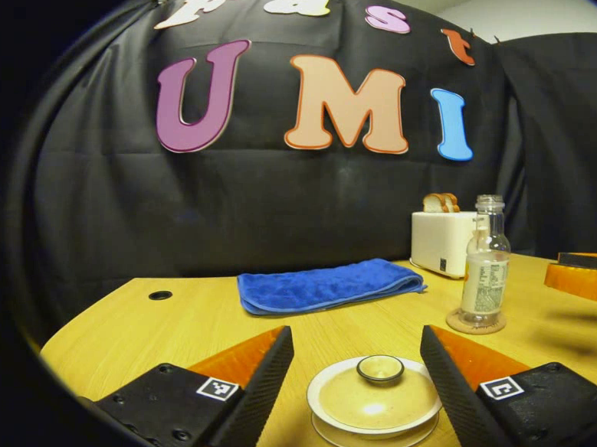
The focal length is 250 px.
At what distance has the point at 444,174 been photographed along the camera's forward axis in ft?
2.072

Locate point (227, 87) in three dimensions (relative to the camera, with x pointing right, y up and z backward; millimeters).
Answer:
(-202, 381, -516)

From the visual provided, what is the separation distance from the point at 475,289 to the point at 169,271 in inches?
25.49

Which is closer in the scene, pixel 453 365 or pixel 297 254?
pixel 453 365

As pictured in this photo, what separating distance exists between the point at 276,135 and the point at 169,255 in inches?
16.76

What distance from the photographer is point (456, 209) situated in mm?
473

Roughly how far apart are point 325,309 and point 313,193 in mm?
331

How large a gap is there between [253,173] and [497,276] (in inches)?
21.20

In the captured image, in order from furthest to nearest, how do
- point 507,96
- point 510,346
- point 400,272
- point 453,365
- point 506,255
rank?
1. point 507,96
2. point 400,272
3. point 506,255
4. point 510,346
5. point 453,365

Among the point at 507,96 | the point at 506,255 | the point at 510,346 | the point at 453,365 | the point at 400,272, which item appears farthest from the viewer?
the point at 507,96

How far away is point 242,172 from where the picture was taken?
568mm

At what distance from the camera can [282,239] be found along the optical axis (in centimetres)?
60.0

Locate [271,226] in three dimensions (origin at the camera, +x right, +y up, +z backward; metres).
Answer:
(-0.066, -0.009, -0.593)

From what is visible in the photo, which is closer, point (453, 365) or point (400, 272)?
point (453, 365)

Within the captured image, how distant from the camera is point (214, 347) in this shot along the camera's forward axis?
10.17 inches

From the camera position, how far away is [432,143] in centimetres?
62.3

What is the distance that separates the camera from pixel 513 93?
1.774 feet

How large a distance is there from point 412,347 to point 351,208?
0.442 meters

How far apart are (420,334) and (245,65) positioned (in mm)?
763

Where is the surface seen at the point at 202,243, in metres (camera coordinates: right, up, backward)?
(-0.239, -0.054, -0.574)

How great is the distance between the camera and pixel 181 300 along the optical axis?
1.387 ft

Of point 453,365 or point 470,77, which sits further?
point 470,77

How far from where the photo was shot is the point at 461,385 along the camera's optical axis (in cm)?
6.0
